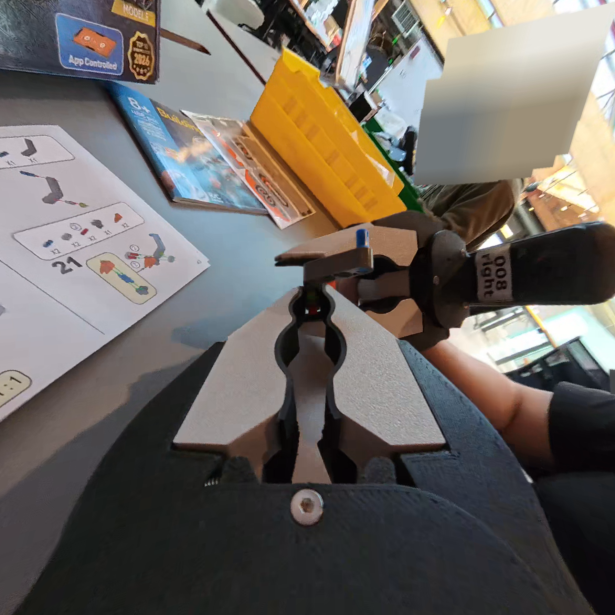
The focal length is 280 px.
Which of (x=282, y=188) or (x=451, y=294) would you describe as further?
(x=282, y=188)

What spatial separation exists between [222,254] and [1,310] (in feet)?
0.462

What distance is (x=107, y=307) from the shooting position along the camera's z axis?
15.0 cm

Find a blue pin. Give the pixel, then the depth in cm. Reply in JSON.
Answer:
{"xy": [361, 239], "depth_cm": 11.0}

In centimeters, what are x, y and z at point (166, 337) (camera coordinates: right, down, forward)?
(-8.3, 1.8, 16.7)

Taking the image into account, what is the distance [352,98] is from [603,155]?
5.954 meters

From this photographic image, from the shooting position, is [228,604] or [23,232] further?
[23,232]

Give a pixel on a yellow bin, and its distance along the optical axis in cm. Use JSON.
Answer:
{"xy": [325, 144], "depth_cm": 42.6}

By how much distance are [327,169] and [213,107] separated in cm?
17.6

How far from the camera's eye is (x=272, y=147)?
1.483 ft

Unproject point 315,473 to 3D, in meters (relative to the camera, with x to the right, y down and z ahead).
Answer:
(0.006, 0.115, 0.190)

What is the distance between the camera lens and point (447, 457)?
60 mm

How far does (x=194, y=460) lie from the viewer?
6.2 centimetres

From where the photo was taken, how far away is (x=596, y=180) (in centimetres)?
461.8

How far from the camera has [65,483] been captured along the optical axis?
0.356 feet

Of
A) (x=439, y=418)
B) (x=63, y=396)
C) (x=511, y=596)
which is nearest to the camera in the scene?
(x=511, y=596)

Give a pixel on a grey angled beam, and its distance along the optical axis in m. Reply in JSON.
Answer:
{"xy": [342, 265], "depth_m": 0.111}

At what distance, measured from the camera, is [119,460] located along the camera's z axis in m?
0.062

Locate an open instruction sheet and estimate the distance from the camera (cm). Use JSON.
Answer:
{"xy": [74, 233], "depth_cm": 16.0}

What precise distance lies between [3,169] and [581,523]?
490 millimetres

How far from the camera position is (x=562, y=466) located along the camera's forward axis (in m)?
0.310
